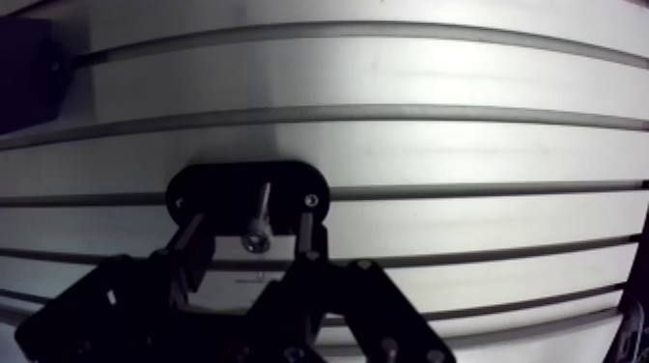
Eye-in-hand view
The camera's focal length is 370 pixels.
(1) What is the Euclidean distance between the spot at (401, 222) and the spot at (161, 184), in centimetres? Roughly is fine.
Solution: My estimate is 16 cm.
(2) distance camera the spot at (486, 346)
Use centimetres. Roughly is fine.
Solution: The camera is 26 cm from the spot at (486, 346).
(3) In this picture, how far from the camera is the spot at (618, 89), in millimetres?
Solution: 200 mm or so.
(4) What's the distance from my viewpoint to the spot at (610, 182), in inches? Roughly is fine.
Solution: Its depth is about 9 in.
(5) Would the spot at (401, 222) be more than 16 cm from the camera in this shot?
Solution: yep
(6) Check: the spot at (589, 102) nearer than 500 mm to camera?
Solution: yep
